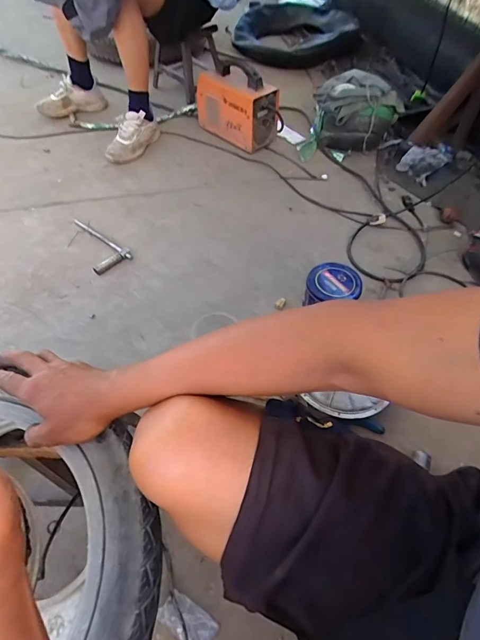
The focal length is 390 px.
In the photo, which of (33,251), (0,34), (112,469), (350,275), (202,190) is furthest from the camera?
(0,34)

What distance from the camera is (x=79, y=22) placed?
3.115 feet

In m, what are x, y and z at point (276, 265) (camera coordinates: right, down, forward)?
(0.094, -0.139, 0.995)

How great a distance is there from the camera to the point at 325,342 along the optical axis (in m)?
0.315

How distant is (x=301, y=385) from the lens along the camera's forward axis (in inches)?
13.54

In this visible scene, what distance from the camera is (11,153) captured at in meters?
1.211

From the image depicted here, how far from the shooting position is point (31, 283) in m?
0.954

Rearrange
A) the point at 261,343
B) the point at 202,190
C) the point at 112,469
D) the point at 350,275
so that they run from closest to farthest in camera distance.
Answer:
the point at 261,343 < the point at 112,469 < the point at 350,275 < the point at 202,190

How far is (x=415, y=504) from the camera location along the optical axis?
36.6 cm

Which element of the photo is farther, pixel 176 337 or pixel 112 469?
pixel 176 337

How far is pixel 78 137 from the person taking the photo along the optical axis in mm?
1266

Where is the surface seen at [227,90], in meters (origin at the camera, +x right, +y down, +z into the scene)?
(-0.036, -0.635, 1.075)

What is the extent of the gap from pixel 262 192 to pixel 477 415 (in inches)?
37.34

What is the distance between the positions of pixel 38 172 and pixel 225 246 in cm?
65.6

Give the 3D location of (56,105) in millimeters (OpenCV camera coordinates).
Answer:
(-602, -704, 1277)

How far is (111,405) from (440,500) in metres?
0.341

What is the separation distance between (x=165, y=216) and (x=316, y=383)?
0.841 metres

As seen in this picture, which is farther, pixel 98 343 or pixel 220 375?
pixel 98 343

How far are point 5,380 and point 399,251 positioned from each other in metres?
0.871

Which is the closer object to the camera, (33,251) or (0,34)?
(33,251)

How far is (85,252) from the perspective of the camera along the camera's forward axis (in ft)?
3.311

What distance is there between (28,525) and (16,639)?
16.3 cm

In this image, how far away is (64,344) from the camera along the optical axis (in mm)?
864
